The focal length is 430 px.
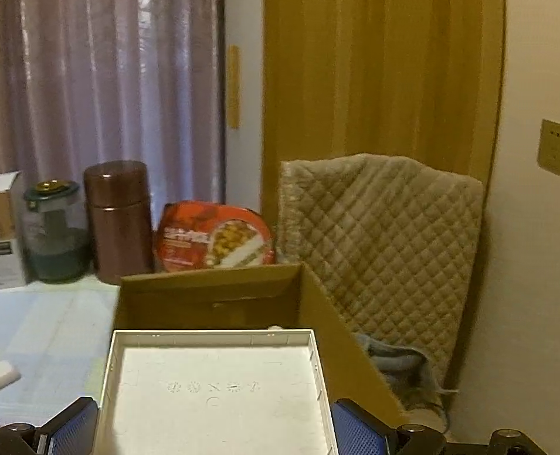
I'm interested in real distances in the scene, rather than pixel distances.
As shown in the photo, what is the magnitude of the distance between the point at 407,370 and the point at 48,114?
1426 mm

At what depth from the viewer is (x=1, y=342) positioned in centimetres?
52.9

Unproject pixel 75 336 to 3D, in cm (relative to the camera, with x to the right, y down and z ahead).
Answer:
(-28.7, 14.9, 56.1)

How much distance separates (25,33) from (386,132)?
4.214ft

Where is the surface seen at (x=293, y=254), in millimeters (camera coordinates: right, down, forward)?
(24, 48, 788)

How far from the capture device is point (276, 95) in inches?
29.87

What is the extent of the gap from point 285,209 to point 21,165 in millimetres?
1191

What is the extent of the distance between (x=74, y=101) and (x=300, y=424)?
1586mm

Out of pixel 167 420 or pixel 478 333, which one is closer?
pixel 167 420

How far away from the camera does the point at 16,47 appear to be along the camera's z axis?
1.288 metres

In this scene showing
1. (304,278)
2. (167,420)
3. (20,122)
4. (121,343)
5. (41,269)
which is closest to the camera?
(167,420)

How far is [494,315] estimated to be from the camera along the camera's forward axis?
2.855ft

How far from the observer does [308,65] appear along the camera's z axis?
74.9 cm

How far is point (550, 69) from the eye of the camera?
0.676 m

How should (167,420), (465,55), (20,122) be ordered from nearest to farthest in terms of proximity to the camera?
1. (167,420)
2. (465,55)
3. (20,122)

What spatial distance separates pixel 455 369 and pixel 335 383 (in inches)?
28.04

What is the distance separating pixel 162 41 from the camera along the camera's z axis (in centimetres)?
141.7

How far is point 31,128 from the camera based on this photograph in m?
1.394

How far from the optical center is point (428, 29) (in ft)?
2.492

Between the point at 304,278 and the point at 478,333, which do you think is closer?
the point at 304,278

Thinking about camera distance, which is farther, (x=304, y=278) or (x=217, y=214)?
(x=217, y=214)

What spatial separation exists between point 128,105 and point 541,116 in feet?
4.203

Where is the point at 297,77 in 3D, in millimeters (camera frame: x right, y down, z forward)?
(37, -268, 753)
